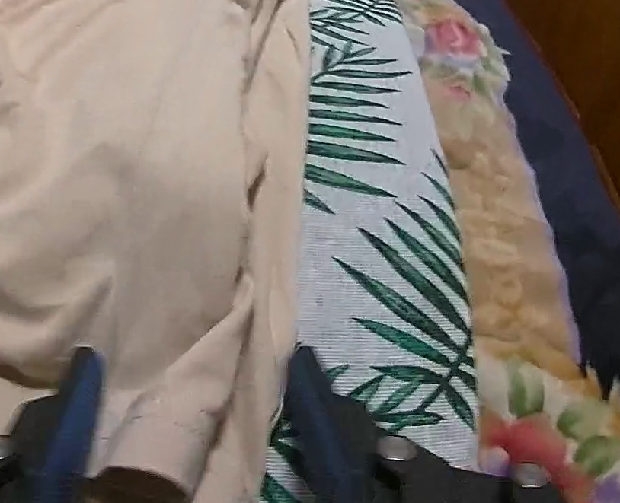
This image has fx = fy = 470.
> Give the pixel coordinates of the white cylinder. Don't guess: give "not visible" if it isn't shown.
not visible
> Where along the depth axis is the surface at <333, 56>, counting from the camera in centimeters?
22.0
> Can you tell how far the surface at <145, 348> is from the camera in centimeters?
11.3
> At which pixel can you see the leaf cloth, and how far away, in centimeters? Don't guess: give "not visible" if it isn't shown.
<388, 221>, 16.5 centimetres
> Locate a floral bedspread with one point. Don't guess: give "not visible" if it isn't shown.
<495, 221>
